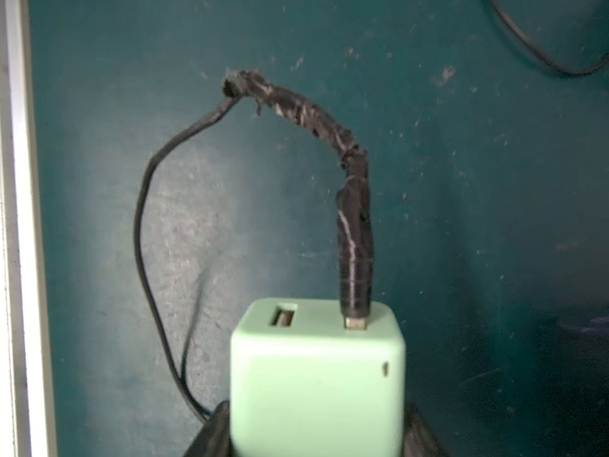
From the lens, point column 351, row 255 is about 7.8 centimeters away.
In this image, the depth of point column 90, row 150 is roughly 20.8 centimeters.
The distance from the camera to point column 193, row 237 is 19.7 centimeters.
